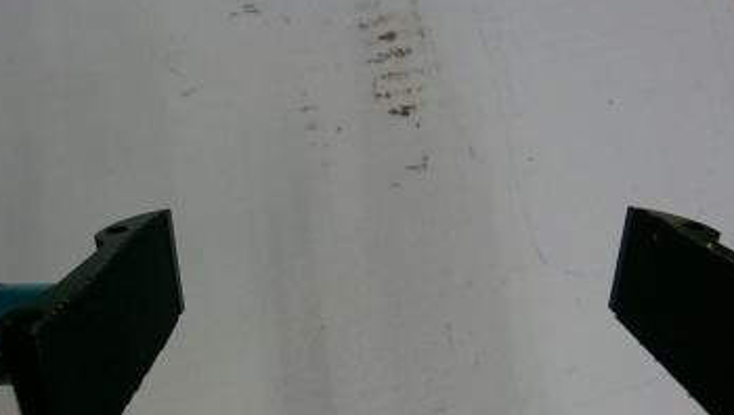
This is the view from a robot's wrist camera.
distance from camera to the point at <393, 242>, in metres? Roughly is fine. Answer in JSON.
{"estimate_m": 0.26}
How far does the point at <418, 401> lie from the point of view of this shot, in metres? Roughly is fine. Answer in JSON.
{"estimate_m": 0.25}
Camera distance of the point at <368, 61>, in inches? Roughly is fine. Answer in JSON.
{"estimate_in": 10}
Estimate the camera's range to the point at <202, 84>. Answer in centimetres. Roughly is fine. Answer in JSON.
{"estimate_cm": 24}
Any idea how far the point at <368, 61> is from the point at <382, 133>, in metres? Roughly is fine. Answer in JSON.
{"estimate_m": 0.04}
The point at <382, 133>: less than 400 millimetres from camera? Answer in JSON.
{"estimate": true}
